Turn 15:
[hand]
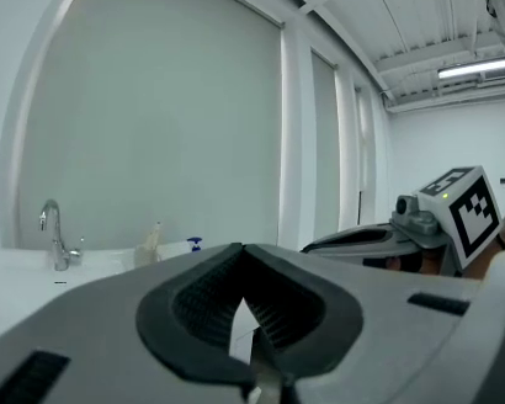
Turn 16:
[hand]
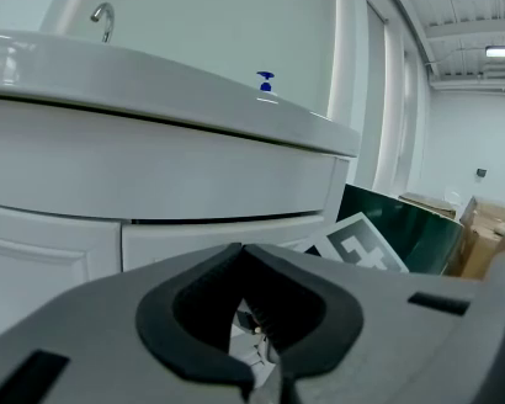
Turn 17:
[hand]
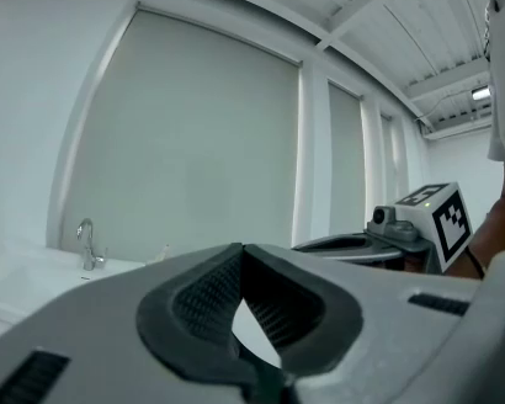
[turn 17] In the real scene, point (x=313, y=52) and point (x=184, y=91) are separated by 130.3 cm, point to point.
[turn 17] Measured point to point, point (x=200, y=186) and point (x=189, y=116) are 48.3 cm apart.
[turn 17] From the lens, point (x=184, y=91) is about 106.0 cm away.
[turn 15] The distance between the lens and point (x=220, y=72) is 96.9 cm.
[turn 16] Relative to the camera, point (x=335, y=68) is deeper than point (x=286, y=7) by 38.5 cm.
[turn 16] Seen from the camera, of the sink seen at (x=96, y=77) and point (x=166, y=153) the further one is point (x=166, y=153).
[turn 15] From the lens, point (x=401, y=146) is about 324.5 cm away.
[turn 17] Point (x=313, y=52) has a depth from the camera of 134.8 cm.
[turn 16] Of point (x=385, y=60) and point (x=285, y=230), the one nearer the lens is point (x=285, y=230).
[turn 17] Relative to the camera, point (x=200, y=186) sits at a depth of 117.5 cm.
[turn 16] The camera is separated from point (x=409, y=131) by 217.1 cm.
